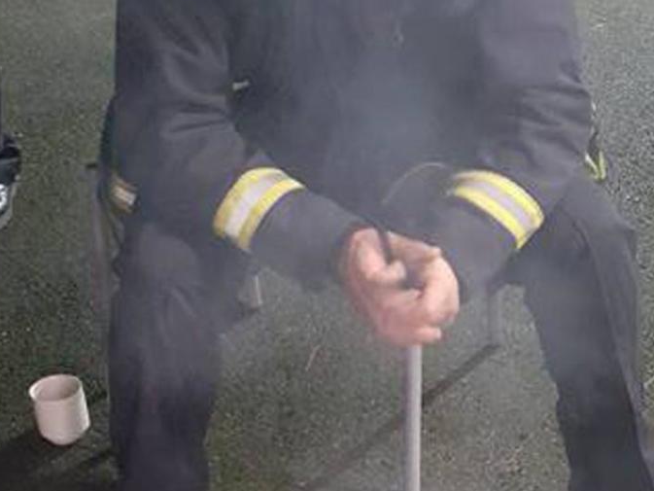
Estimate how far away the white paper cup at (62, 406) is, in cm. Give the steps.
Opposite edges: (52, 374), (69, 446)
Real size ≈ 17.4 cm
Size in the image = √((69 − 52)² + (446 − 374)²) = 74 px
Focal length ≈ 1370 px
Depth = focal length × real size / size in the image = 1370 × 17.4 / 74 = 322.1 cm
